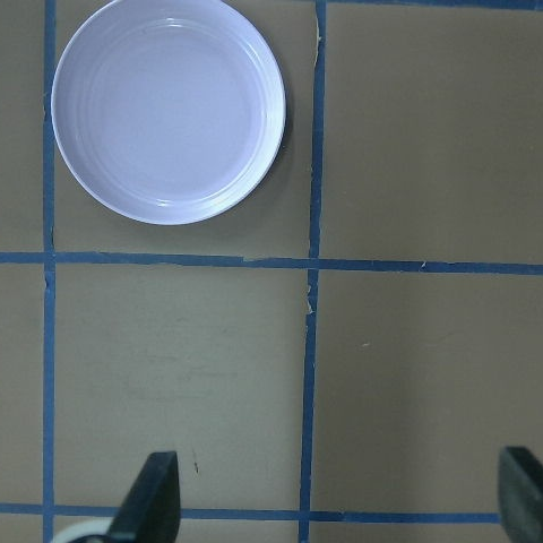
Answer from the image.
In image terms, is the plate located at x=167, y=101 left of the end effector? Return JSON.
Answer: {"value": true}
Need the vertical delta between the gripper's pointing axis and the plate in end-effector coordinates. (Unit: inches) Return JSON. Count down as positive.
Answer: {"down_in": -7}
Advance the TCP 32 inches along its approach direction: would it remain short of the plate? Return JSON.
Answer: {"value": false}
